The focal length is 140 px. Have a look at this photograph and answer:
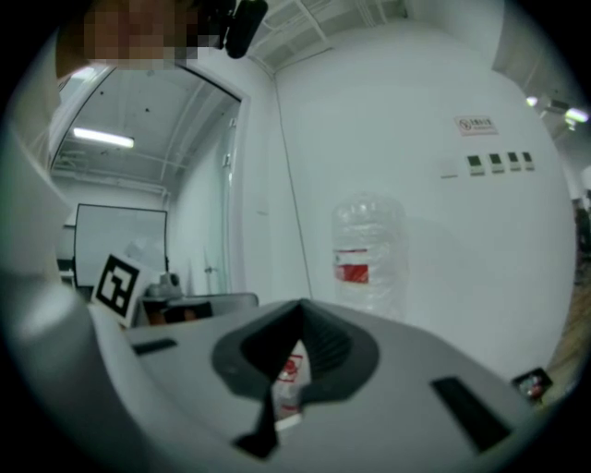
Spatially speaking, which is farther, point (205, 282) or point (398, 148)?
point (205, 282)

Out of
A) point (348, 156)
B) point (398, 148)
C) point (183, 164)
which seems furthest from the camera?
point (183, 164)

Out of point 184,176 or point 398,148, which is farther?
point 184,176

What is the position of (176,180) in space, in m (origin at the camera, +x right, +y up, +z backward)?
(-3.319, 1.432, -2.951)

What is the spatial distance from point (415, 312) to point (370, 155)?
2.384 feet

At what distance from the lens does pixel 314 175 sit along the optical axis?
2.399 ft

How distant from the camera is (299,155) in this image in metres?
0.793

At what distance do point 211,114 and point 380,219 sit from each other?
3053 mm

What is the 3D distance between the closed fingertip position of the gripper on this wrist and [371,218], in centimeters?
33.5

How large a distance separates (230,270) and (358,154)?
861 mm

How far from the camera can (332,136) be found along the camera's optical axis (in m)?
0.679

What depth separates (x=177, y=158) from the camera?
2315 millimetres

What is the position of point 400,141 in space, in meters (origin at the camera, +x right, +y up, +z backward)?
(0.470, 0.421, -0.488)

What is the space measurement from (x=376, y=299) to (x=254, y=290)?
0.635m

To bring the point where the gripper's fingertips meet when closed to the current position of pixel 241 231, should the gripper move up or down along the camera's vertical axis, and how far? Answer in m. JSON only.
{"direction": "up", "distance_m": 0.062}

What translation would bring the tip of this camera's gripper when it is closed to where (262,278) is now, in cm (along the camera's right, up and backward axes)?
(-20.7, -22.0, -69.0)

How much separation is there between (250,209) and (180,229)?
2728 millimetres

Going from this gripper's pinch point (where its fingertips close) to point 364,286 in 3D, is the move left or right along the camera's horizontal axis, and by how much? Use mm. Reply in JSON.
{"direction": "right", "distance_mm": 189}

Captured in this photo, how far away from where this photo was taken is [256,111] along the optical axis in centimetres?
88.3

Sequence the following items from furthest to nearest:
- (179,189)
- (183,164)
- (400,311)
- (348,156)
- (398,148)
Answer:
(179,189) > (183,164) > (348,156) > (398,148) > (400,311)

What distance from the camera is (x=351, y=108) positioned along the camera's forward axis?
616 mm

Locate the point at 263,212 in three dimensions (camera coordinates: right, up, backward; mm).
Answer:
(-223, 129, -870)

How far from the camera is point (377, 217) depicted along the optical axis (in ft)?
1.134

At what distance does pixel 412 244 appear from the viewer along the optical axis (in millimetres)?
467

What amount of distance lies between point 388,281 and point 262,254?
67.9 centimetres

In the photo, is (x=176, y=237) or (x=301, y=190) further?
(x=176, y=237)

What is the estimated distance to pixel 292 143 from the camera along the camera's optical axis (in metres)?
0.833
